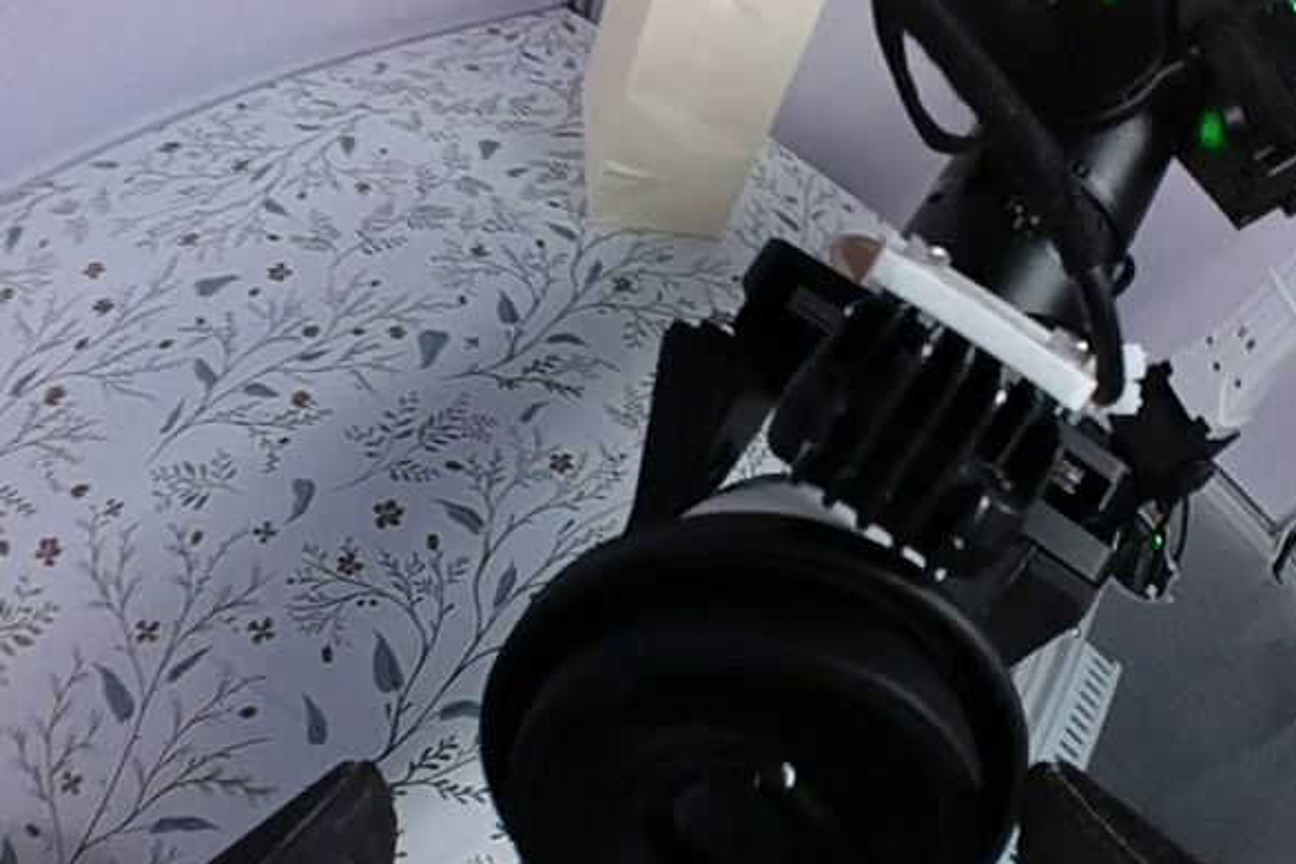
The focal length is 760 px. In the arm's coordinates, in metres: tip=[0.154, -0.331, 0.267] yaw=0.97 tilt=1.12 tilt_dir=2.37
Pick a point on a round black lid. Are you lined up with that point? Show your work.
Round black lid: pixel (754, 765)
Spot straight below the gripper: (691, 819)
Gap right in the image ≈ 0.005 m
Gap up in the image ≈ 0.007 m
Image right, in the arm's axes = (cos(yaw), sin(yaw)) = (cos(0.97), sin(0.97)) = (0.565, 0.825)
Image up, in the arm's axes = (-sin(yaw), cos(yaw)) = (-0.825, 0.565)
Move = gap right · image right + gap up · image up = 0.005 · (0.565, 0.825) + 0.007 · (-0.825, 0.565) = (-0.003, 0.008) m
Target = tip + move = (0.154, -0.331) + (-0.003, 0.008) = (0.151, -0.323) m
Length of the move = √((-0.003)² + 0.008²) = 0.009 m
Lined up (within 0.02 m)? 0.009 < 0.02, so yes
